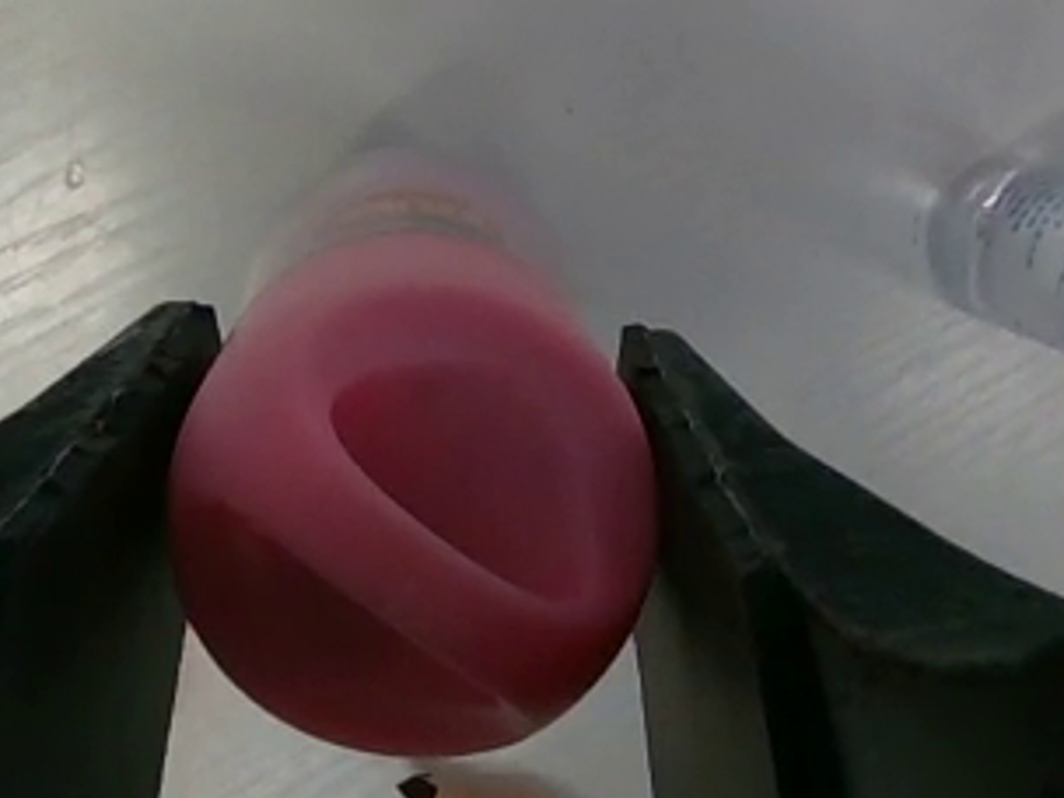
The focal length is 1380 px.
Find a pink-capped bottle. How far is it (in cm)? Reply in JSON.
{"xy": [411, 505], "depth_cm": 11.4}
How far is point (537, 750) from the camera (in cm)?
26.3
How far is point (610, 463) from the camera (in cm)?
11.7
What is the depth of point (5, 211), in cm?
23.8
